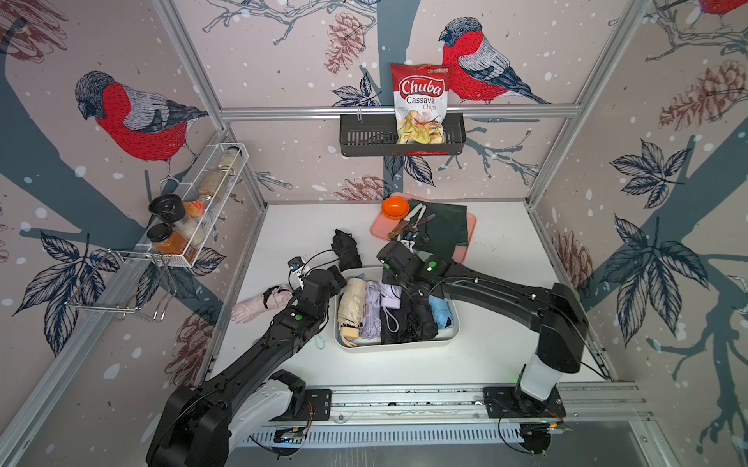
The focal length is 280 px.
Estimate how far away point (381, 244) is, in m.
1.088
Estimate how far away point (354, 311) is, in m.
0.824
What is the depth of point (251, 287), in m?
0.974
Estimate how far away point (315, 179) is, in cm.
120.5
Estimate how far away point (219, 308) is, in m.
0.971
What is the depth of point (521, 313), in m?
0.468
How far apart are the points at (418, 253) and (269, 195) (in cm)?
70.4
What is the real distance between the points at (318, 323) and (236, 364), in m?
0.182
